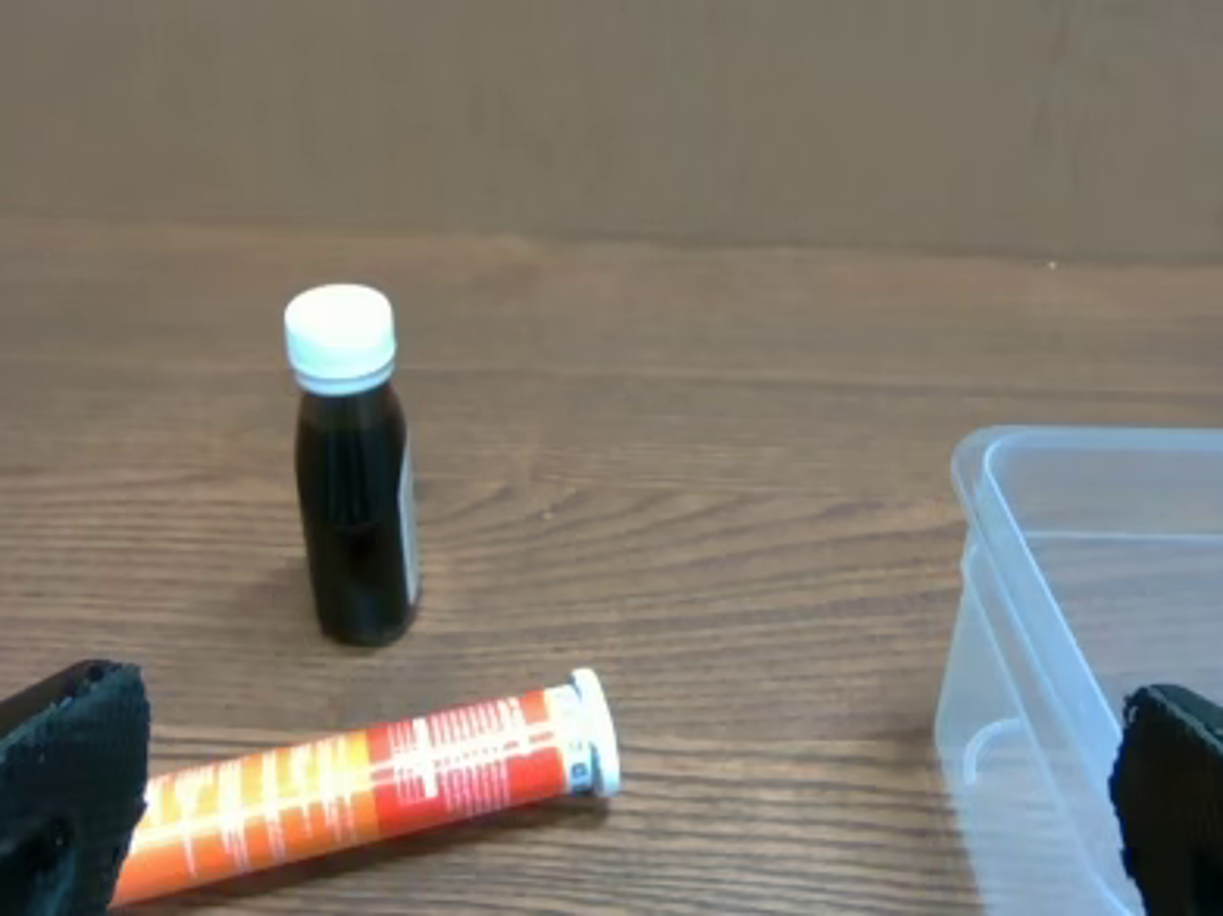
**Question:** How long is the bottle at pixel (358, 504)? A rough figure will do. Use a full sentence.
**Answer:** Based on the photo, the length of the bottle at pixel (358, 504) is estimated at 0.12 m.

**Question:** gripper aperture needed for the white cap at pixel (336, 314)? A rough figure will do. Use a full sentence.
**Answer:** A gripper closing on the white cap at pixel (336, 314) needs an opening of about 0.03 m.

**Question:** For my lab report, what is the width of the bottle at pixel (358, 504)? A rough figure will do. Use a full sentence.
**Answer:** To grasp the bottle at pixel (358, 504), the gripper must open about 0.03 m.

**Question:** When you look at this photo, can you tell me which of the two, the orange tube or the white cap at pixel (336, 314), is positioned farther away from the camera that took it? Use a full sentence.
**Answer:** Comparing how far the orange tube and the white cap at pixel (336, 314) are from the camera, the farther is the white cap.

